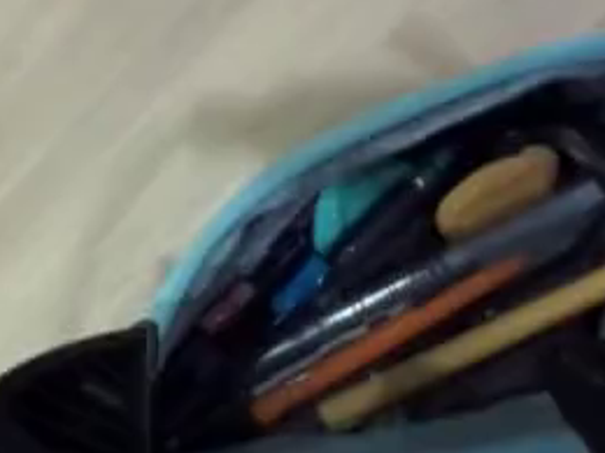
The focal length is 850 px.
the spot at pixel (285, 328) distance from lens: 294 mm
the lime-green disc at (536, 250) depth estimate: not found
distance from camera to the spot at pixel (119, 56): 335 mm
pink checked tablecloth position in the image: no pink checked tablecloth visible
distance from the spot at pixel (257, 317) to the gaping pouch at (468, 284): 71 mm
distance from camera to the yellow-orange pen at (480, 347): 291 mm
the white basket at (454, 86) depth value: can't see any white basket
